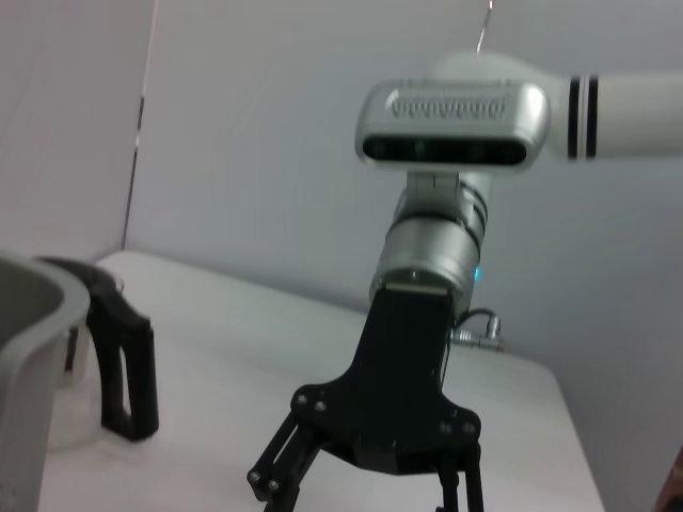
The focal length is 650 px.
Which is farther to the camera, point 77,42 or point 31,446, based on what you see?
point 77,42

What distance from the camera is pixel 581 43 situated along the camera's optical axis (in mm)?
725

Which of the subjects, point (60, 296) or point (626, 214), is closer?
point (60, 296)

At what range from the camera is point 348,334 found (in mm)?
755

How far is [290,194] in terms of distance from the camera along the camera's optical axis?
81.5 cm

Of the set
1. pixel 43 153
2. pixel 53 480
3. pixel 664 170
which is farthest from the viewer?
pixel 664 170

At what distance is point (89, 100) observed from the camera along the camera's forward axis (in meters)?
0.71

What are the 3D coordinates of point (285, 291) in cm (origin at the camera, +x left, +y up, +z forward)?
(6.4, -4.1, 84.7)

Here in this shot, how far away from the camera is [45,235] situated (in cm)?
68.7

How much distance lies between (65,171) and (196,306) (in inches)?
7.88

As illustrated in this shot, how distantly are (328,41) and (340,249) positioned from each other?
0.25 meters

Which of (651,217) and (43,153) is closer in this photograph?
(43,153)

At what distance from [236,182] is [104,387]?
409 millimetres

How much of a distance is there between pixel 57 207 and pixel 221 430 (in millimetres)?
330

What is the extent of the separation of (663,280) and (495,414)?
1.000 ft

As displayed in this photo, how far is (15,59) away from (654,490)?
91.5cm

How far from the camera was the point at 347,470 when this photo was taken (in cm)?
50.9

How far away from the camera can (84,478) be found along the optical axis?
0.44m

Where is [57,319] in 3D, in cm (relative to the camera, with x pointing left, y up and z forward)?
(10.4, -2.2, 24.5)

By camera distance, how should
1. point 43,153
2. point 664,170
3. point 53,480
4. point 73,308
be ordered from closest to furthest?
point 73,308
point 53,480
point 43,153
point 664,170

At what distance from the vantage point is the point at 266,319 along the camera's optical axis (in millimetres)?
742

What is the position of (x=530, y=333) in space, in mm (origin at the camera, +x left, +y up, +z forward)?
(-251, -94, 835)

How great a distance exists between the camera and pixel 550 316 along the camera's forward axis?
0.82 meters
